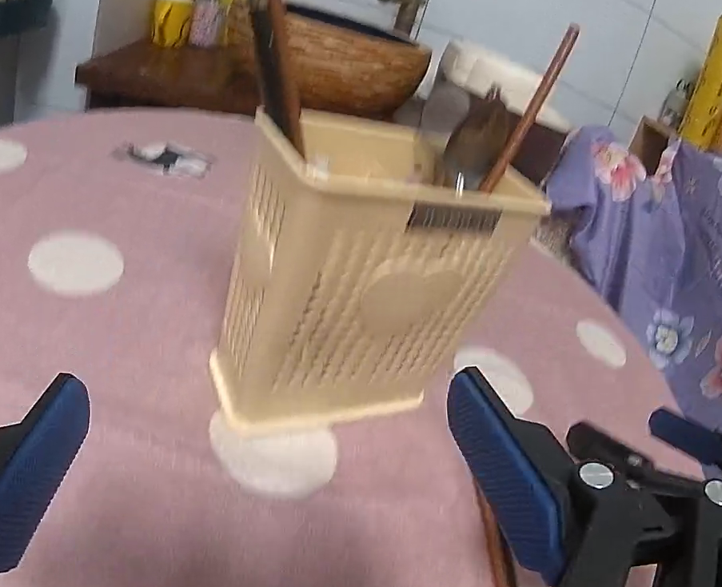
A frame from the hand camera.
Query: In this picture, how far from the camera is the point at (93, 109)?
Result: Approximately 73.8 cm.
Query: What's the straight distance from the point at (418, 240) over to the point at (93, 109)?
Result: Roughly 78.9 cm.
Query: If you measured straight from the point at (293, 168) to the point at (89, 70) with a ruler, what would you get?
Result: My estimate is 69.7 cm.
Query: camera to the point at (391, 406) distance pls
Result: It's roughly 30.4 cm from the lens.
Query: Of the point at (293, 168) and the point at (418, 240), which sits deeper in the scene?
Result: Looks like the point at (418, 240).
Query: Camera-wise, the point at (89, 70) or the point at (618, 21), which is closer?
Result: It's the point at (89, 70).
